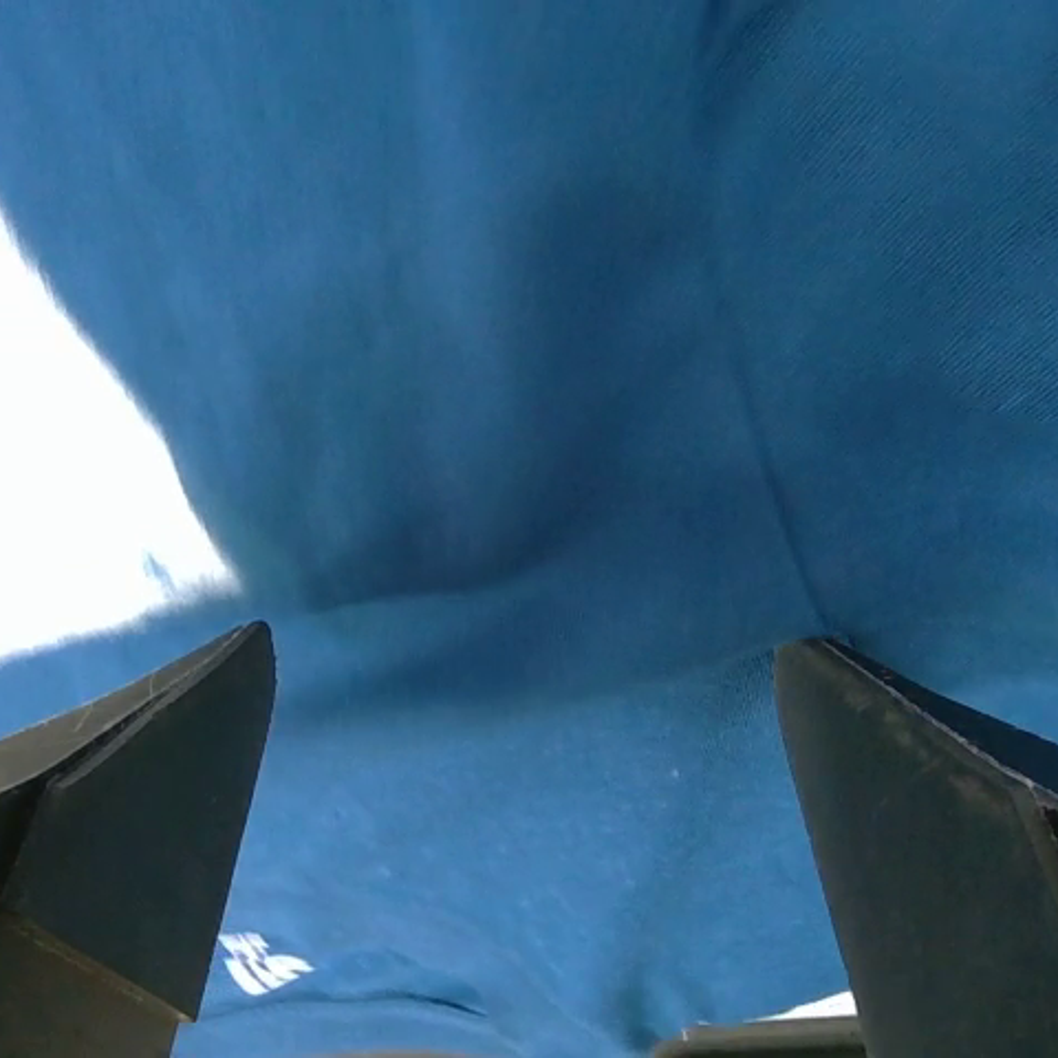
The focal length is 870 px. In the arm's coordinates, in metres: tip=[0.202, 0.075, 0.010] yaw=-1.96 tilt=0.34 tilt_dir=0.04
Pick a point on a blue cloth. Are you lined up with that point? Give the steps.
Blue cloth: at (589, 353)
Spot straight below the gripper: (526, 631)
Gap right in the image ≈ 0.009 m
Gap up in the image ≈ 0.052 m
Image right, in the arm's axes = (cos(yaw), sin(yaw)) = (cos(-1.96), sin(-1.96)) = (-0.379, -0.925)
Image up, in the arm's axes = (-sin(yaw), cos(yaw)) = (0.925, -0.379)
Move = gap right * image right + gap up * image up = 0.009 * (-0.379, -0.925) + 0.052 * (0.925, -0.379) = (0.045, -0.028) m
New position = tip + move = (0.202, 0.075) + (0.045, -0.028) = (0.247, 0.047) m
Length of the move = sqrt(0.045^2 + (-0.028)^2) = 0.053 m
Lined up (within 0.02 m)? 0.053 >= 0.02, so no
